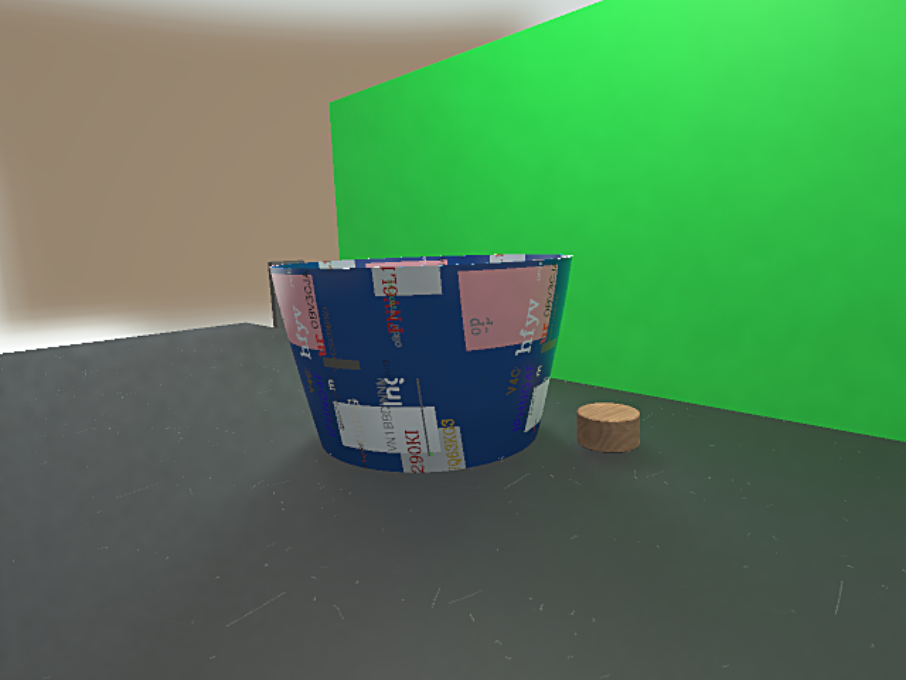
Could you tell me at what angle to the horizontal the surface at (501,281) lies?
about 82°
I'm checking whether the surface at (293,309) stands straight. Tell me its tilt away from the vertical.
about 10°
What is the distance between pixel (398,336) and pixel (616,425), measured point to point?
about 8 inches
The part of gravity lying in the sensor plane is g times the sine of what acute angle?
about 80°
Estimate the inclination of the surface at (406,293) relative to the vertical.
about 8°
